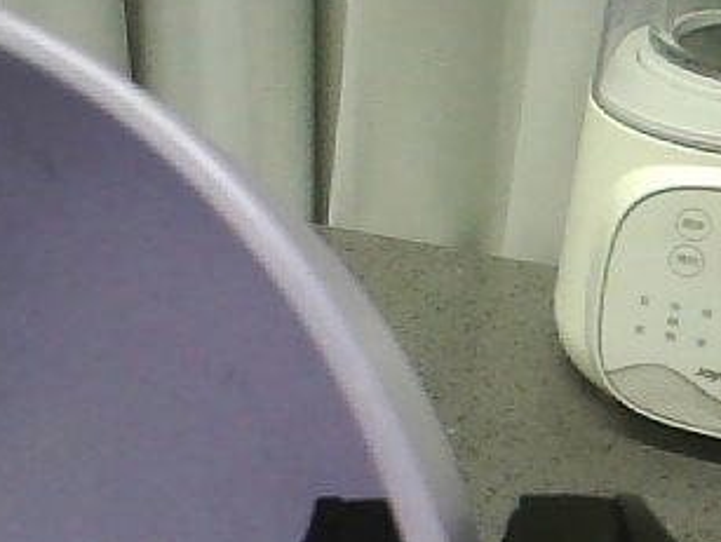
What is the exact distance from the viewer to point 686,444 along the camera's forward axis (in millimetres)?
593

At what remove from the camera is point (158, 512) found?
0.15 meters

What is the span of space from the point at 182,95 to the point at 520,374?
0.33 meters

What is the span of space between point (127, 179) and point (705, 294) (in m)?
0.45

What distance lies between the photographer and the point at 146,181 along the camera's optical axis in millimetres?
127

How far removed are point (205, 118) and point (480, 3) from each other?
0.21 metres

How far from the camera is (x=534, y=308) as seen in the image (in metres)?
0.71

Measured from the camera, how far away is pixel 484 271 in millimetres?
756

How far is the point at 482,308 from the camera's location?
2.343 feet

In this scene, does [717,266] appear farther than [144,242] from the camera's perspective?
Yes

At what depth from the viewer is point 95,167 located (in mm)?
129

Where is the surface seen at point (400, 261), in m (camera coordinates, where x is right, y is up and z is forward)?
(0.026, 0.006, 0.767)

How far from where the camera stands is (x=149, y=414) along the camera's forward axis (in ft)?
0.49

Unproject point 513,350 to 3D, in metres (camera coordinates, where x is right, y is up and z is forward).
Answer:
(0.089, -0.047, 0.671)

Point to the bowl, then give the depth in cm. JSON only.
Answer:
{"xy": [10, 454], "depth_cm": 16.0}

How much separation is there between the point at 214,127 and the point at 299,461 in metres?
0.69

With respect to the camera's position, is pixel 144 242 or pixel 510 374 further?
pixel 510 374
